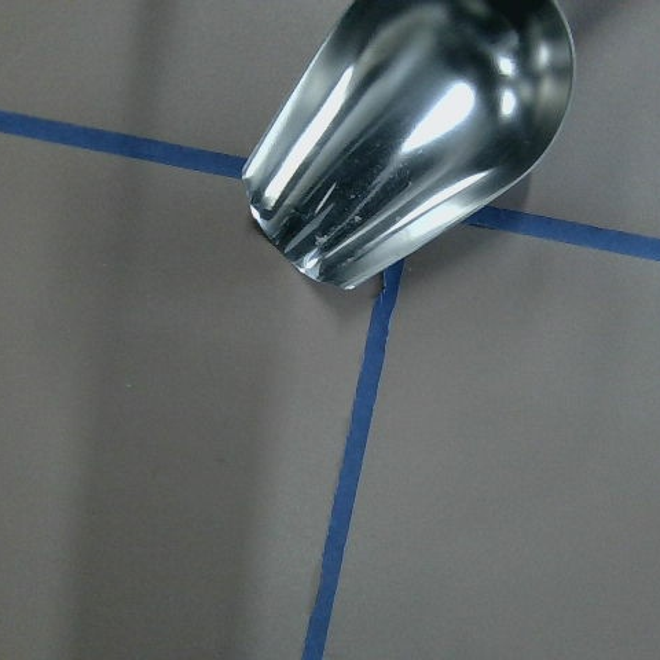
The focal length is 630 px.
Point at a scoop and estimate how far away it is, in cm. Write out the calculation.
Location: (429, 103)
Endpoints: (317, 53), (501, 192)
Span in pixels = √((501 - 317)² + (192 - 53)²) = 231 px
Physical span ≈ 9.7 cm
Depth = focal length · physical span / span in pixels = 630 · 9.7 / 231 = 26.5 cm
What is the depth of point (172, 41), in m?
0.293
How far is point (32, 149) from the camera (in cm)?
29.9
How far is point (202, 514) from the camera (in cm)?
31.6
